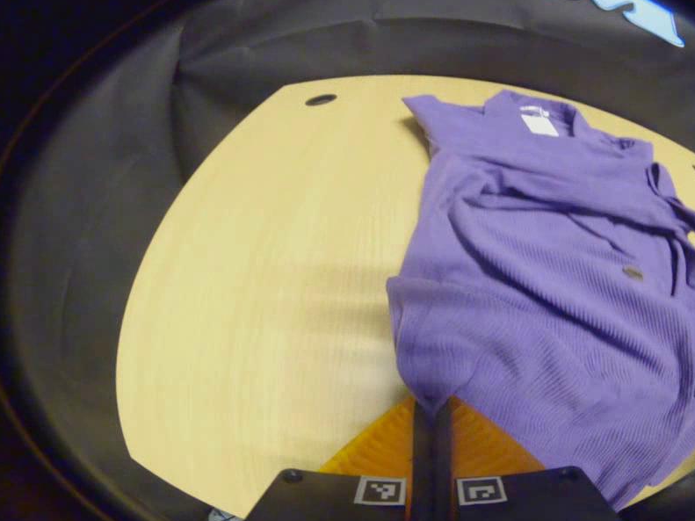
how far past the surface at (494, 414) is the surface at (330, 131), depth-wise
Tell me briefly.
Taking the surface at (494, 414) as the reference, the surface at (330, 131) is farther away by 29.3cm.

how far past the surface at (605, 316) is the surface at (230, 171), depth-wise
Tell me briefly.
Taking the surface at (605, 316) as the reference, the surface at (230, 171) is farther away by 27.6cm.

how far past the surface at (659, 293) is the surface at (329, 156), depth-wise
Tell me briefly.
Taking the surface at (659, 293) as the reference, the surface at (329, 156) is farther away by 24.6cm.

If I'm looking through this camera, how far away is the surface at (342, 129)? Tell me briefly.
From the viewpoint of this photo, the surface at (342, 129) is 40.8cm away.

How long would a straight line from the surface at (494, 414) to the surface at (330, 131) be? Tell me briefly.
The distance from the surface at (494, 414) to the surface at (330, 131) is 45.8cm.

